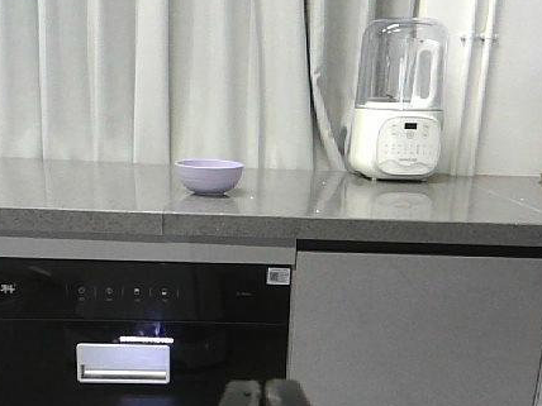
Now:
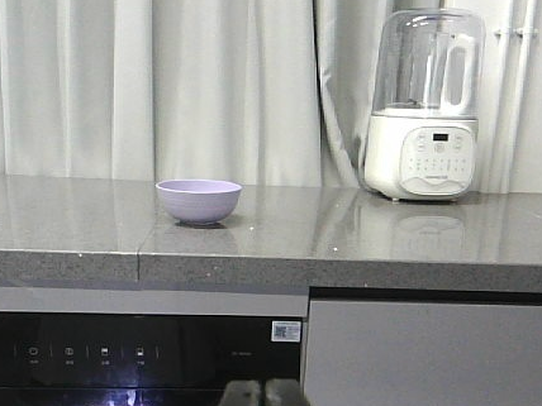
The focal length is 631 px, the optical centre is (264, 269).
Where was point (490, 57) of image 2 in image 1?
[456, 58]
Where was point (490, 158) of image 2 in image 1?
[458, 145]
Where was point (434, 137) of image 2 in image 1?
[405, 125]
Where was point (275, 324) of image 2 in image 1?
[270, 270]
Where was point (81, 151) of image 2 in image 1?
[107, 139]
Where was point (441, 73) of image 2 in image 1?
[412, 72]
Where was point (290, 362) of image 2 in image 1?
[282, 301]
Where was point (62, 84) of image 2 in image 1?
[91, 82]
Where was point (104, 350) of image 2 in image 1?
[136, 290]
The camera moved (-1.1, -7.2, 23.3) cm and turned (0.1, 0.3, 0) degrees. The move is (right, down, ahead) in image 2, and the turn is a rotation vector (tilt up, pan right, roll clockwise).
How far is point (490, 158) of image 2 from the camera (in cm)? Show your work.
Match in image 1: (458, 145)
Lens distortion: small
Corrected for the turn = (458, 145) rotated by (-0.1, -0.3, 0) degrees = (454, 146)
Disparity in x = 454 - 490 = -36 px
Pixels from centre = 454 - 264 = 190 px
Depth = (focal length × move right - pixels from centre × move ahead) / disparity = (631 × (-1.1) - 190 × 23.3) / (-36) = (-694.1 - 4427) / (-36) = -5121.1 / (-36) = 142.3 cm
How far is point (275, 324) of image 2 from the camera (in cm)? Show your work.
Match in image 1: (270, 270)
Lens distortion: small
Corrected for the turn = (270, 270) rotated by (-0.1, -0.3, 0) degrees = (267, 271)
Disparity in y = 271 - 324 = -53 px
Pixels from centre = 271 - 269 = 2 px
Depth = (focal length × move down - pixels from centre × move ahead) / disparity = (631 × (-7.2) - 2 × 23.3) / (-53) = (-4543.2 - 46.6) / (-53) = -4589.8 / (-53) = 86.6 cm
